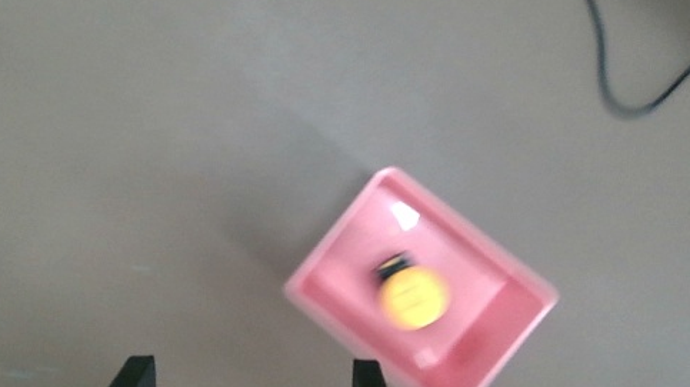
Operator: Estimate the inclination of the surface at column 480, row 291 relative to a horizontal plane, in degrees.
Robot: 2
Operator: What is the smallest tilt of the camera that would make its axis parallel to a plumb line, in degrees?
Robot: 3
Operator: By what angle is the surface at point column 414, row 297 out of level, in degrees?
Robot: 2
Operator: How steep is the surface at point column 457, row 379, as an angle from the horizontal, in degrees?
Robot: 84
